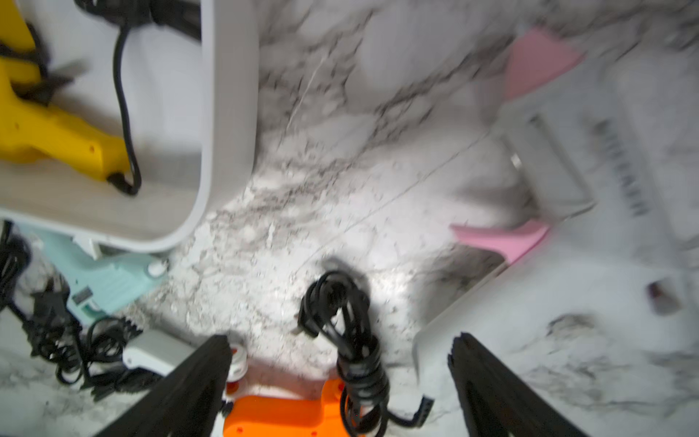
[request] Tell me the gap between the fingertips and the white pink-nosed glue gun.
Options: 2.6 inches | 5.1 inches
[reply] 5.1 inches
